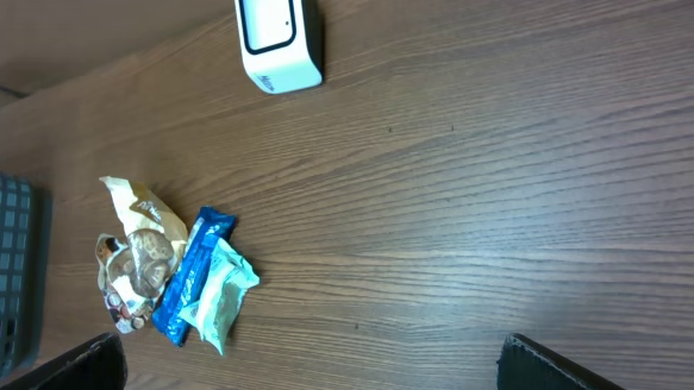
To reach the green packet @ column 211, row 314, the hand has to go left.
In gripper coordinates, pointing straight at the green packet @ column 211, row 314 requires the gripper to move down.
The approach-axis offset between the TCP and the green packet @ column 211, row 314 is 28.9 cm.
